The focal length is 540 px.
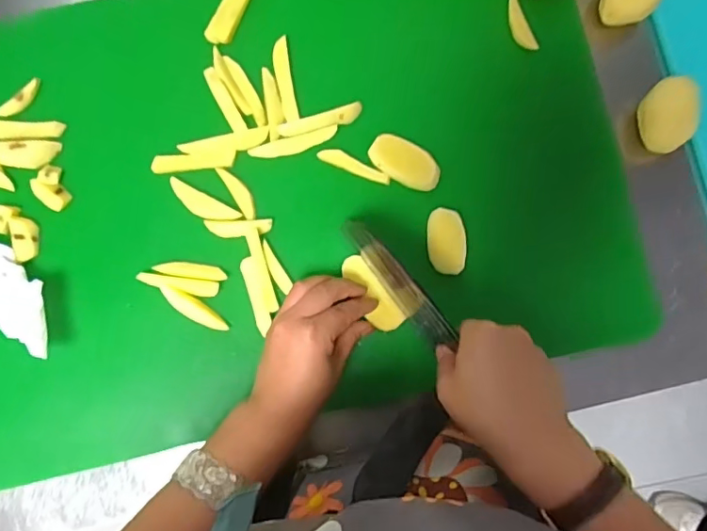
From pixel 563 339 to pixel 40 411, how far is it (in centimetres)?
47.2

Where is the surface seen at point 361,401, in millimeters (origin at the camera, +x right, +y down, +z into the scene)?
(7, 120, 472)

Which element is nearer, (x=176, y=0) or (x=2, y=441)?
(x=2, y=441)

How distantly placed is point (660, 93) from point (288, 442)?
1.415ft

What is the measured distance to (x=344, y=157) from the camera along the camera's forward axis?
47.3 centimetres

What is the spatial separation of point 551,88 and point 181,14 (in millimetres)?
365

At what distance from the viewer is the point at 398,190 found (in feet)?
1.58

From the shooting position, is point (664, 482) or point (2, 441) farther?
point (664, 482)

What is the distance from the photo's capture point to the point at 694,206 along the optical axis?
0.50 metres

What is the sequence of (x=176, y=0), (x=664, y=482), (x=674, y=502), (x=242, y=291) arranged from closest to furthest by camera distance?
(x=242, y=291)
(x=176, y=0)
(x=674, y=502)
(x=664, y=482)

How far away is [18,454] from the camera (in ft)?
1.53

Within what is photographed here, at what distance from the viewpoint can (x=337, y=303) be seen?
0.43 metres

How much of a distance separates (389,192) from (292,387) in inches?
7.69

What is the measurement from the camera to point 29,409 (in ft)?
1.51

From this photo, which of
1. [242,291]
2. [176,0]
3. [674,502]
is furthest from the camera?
[674,502]

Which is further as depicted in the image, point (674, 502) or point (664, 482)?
point (664, 482)

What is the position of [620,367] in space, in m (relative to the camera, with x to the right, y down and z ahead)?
(0.236, 0.090, 0.474)

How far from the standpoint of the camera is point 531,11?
1.598 feet

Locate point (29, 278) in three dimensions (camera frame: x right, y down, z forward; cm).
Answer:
(-27.0, 1.1, 44.5)

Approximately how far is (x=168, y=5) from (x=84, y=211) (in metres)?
0.23

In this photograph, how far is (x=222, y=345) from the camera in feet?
1.51

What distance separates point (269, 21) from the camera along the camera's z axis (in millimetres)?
485

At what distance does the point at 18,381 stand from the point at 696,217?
0.62 m
